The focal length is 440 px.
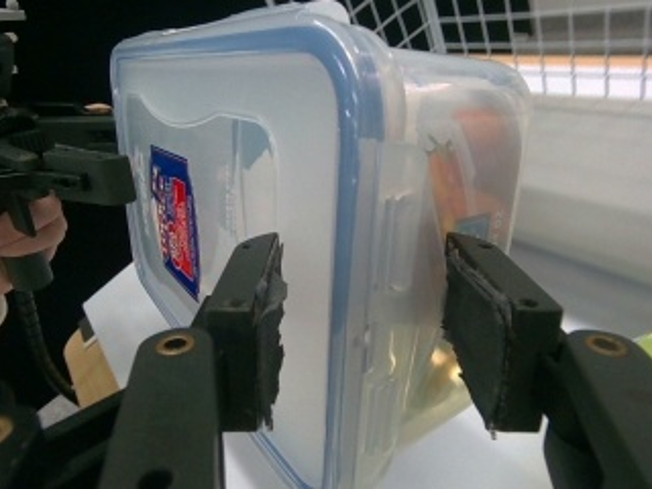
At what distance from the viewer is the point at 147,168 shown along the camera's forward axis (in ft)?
0.747

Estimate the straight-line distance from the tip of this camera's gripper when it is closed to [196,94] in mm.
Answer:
104

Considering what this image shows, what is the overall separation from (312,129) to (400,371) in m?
0.059

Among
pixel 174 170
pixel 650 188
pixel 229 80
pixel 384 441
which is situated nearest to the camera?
pixel 384 441

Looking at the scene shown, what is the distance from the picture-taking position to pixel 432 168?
0.094 metres

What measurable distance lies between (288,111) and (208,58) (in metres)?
0.069

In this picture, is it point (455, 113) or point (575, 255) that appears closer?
point (455, 113)

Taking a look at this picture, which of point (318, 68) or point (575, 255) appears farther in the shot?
point (575, 255)

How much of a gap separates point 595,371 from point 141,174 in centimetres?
22.8

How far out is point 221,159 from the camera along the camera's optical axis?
0.163m

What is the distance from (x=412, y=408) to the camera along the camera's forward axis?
120mm

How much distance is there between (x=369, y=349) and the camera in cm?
9.5

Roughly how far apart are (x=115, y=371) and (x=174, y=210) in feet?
0.869

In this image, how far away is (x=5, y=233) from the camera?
266 millimetres

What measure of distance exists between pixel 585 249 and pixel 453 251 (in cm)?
21.7

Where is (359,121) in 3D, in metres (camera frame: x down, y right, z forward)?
(-0.023, 0.006, 0.081)

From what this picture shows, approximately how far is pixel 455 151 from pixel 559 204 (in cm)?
23.8

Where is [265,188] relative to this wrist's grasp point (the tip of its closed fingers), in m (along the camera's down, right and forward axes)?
(-0.022, -0.026, 0.013)

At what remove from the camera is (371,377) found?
0.321ft

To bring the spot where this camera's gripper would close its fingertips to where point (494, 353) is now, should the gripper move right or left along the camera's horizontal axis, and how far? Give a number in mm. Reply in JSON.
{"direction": "right", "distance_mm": 21}

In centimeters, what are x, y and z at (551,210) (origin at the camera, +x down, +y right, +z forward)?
(-2.3, 15.3, 29.9)

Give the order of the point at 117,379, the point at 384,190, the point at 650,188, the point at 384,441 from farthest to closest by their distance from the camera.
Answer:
the point at 117,379 → the point at 650,188 → the point at 384,441 → the point at 384,190

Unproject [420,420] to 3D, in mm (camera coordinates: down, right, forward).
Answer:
(51, 27, 127)

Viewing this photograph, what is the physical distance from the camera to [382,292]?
0.092 metres

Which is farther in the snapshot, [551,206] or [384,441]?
[551,206]

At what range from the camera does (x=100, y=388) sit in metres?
0.423

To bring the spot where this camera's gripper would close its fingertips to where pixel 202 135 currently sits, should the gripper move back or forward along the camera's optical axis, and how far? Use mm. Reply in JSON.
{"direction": "forward", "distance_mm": 60}
